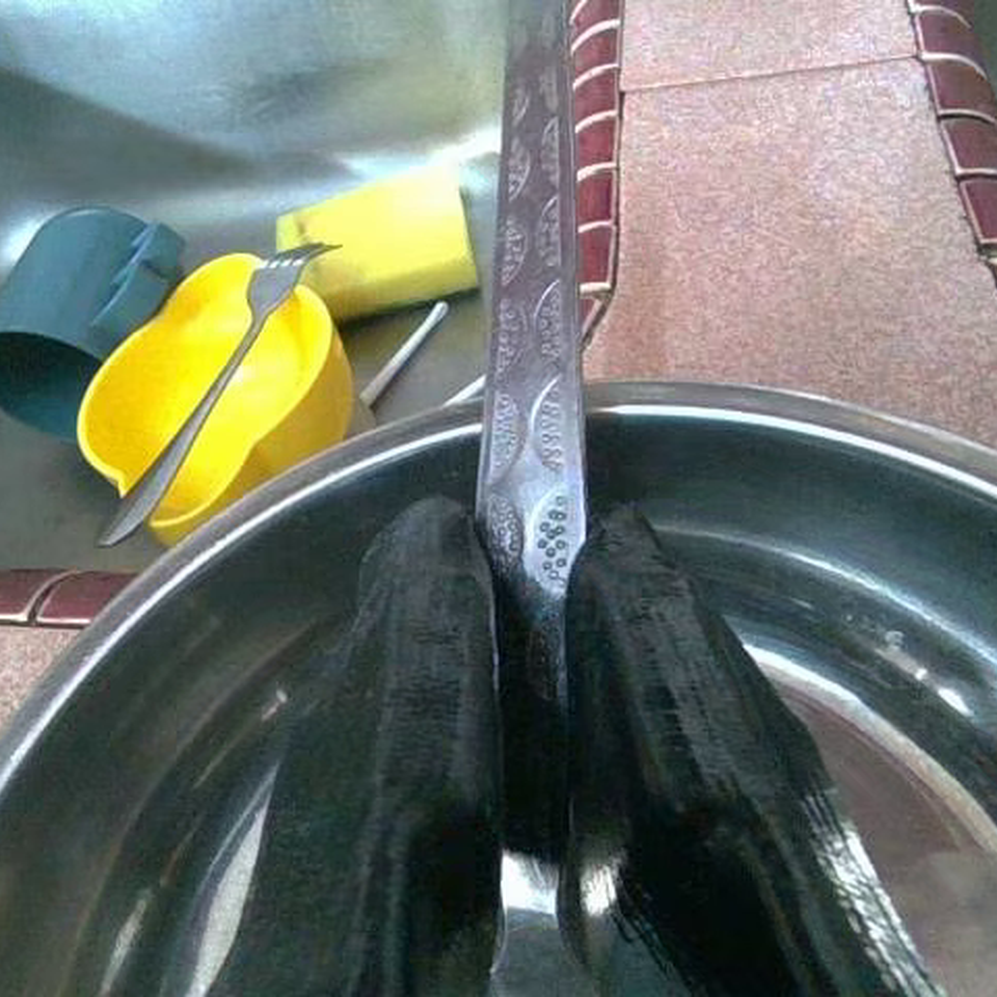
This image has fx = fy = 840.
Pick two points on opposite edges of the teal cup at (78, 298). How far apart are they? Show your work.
Real size ≈ 10.9 cm
Opposite edges: (4, 410), (134, 217)
Size in the image = sqrt((134 - 4)^2 + (410 - 217)^2) = 233 px
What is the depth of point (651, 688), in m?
0.065
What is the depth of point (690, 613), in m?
0.071
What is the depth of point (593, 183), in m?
0.184
